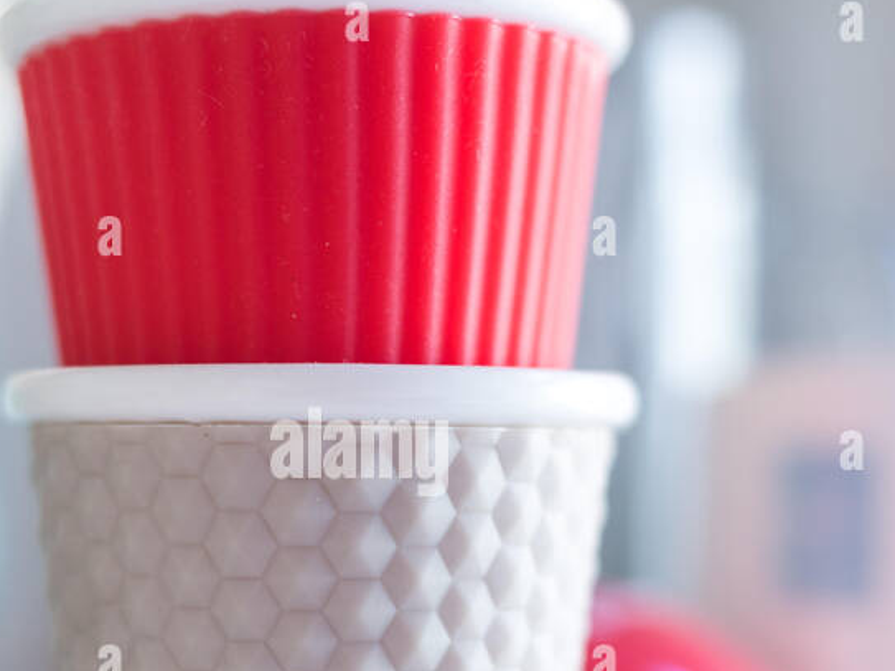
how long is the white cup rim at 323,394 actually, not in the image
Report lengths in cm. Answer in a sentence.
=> The actual length of the white cup rim at 323,394 is close to 7.9 centimetres.
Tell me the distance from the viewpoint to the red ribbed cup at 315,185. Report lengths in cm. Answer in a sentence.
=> The camera sees the red ribbed cup at 315,185 at a depth of 32.8 centimetres.
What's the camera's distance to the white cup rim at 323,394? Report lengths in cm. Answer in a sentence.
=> The scene depth at the white cup rim at 323,394 is 32.4 centimetres.
